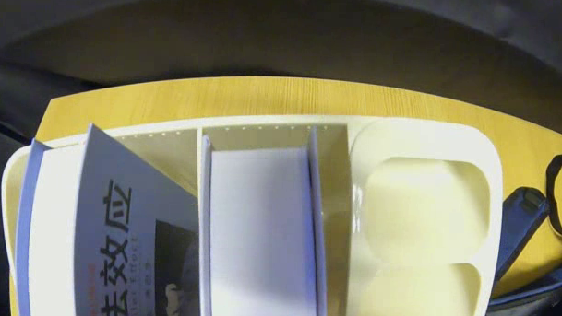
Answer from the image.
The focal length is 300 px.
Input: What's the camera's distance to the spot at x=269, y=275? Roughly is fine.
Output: about 9cm
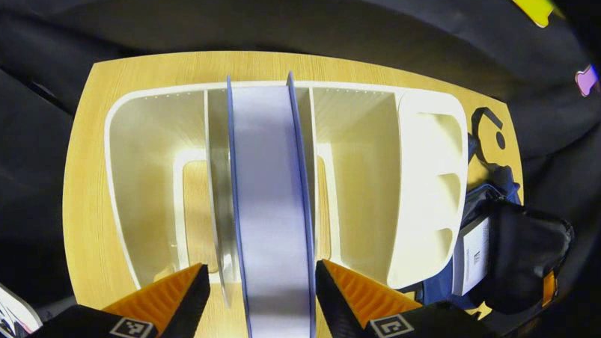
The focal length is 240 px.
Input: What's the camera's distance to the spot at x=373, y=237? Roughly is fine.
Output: about 23cm
